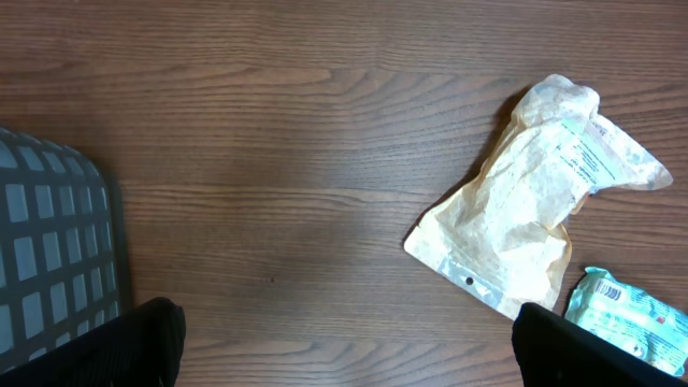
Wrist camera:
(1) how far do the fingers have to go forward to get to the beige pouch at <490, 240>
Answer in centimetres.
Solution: 20.8
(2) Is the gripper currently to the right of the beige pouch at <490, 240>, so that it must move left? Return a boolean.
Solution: False
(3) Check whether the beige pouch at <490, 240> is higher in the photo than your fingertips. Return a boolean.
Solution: True
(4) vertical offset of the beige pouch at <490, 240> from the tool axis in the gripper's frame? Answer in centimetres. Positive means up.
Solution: -11.3
